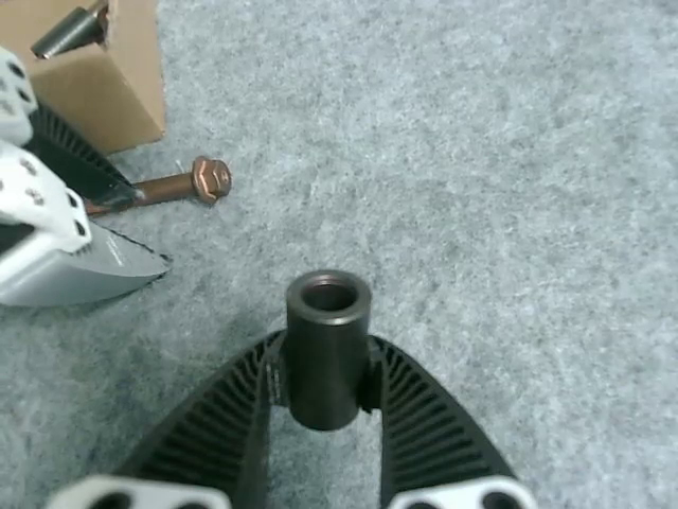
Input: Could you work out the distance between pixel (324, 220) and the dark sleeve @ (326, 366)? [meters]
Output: 0.094
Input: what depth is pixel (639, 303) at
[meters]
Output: 0.161
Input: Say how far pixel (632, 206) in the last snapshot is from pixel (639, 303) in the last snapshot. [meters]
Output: 0.038
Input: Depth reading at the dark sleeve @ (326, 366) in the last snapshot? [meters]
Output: 0.109
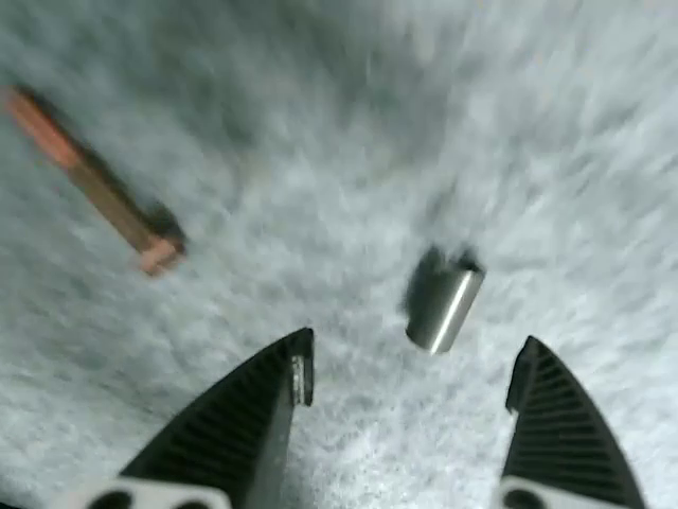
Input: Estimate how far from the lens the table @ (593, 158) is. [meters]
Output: 0.158
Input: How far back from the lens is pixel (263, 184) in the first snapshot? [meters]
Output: 0.208
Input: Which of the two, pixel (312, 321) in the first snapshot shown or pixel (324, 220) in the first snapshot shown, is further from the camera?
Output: pixel (324, 220) in the first snapshot shown
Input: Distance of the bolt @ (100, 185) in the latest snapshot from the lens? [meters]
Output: 0.158
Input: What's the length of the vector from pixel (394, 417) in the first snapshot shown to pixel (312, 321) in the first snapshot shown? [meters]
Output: 0.026
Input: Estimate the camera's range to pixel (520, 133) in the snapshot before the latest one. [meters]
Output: 0.200
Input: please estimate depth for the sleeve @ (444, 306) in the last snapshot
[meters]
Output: 0.171
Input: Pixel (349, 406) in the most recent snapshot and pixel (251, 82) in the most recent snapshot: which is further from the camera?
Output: pixel (349, 406) in the most recent snapshot
